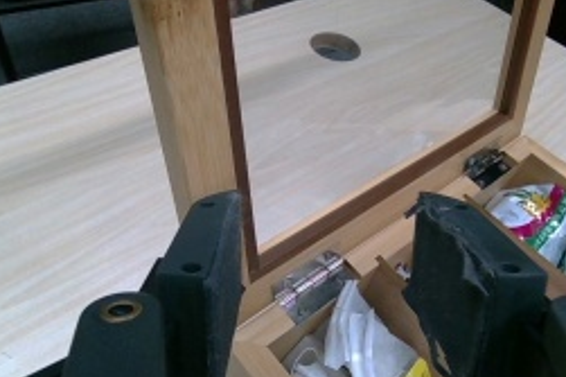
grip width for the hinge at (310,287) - 1.9 cm
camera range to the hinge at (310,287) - 20.6 cm
